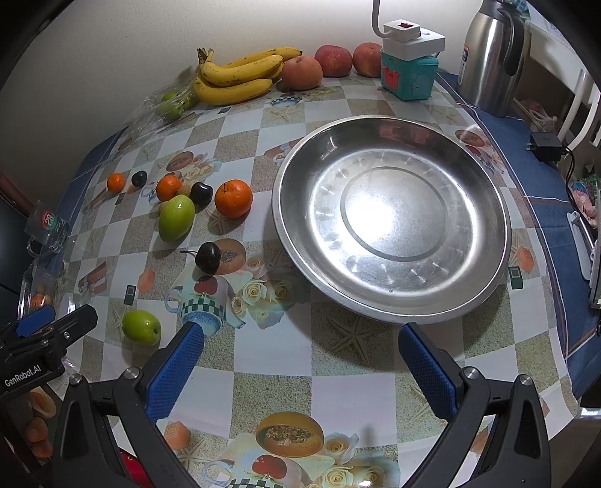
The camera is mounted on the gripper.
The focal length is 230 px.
Compute the depth of the surface at (165, 198) in camera coordinates. In inches, please. Digits only.
=> 9.5
Compute the depth of the surface at (141, 255) in camera coordinates. In inches, please. Digits only.
=> 9.4
Compute the depth of the surface at (319, 88) in camera coordinates. In inches, please. Digits only.
=> 12.7
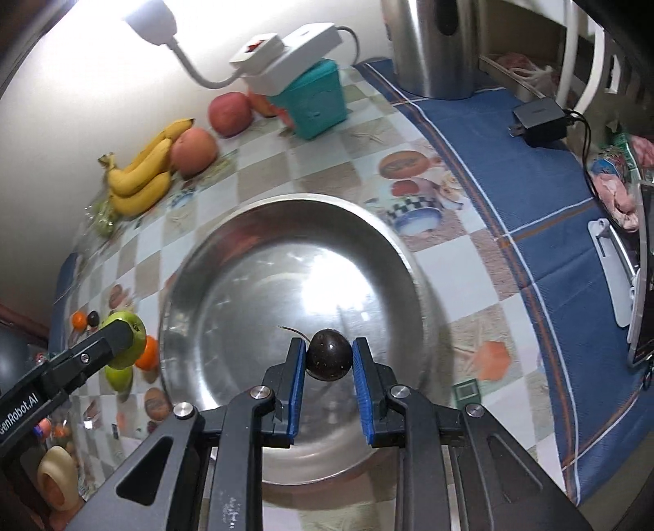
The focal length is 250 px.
Compute the depth of the surface at (302, 440) in camera coordinates. In inches, please. Digits only.
=> 6.4
Compute the depth of the surface at (381, 105) in camera coordinates. In inches, please. Digits only.
=> 10.3
Compute the depth of the surface at (493, 314) in camera coordinates. In inches, please. Digits only.
=> 6.0
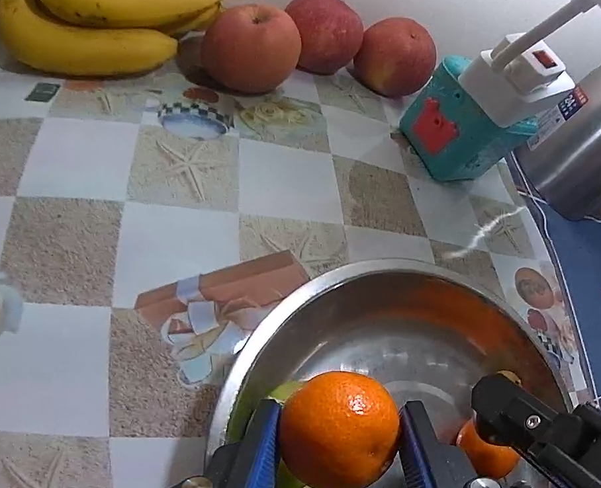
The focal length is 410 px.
Compute the depth of the surface at (514, 305) in camera coordinates. In inches, please. Digits only.
=> 10.9
Compute the depth of the surface at (570, 367) in camera coordinates. In inches, please. Digits only.
=> 10.6
Compute the depth of the surface at (175, 270) in camera coordinates. In inches, please. Digits only.
=> 7.8
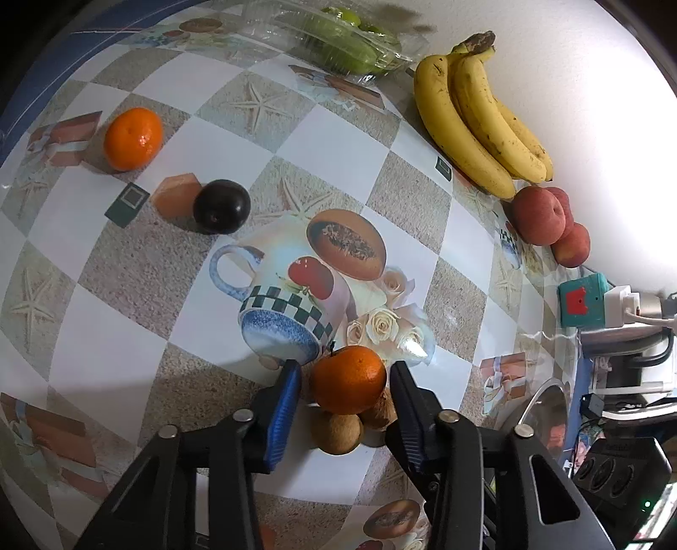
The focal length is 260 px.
Compute the depth of the surface at (529, 340) in camera coordinates. In inches, please. Digits only.
=> 9.1
Compute the depth of the surface at (337, 372) in camera coordinates. In inches, please. Digits only.
=> 4.2
Compute the depth of the surface at (269, 439) in camera coordinates. In inches, please. Digits only.
=> 2.7
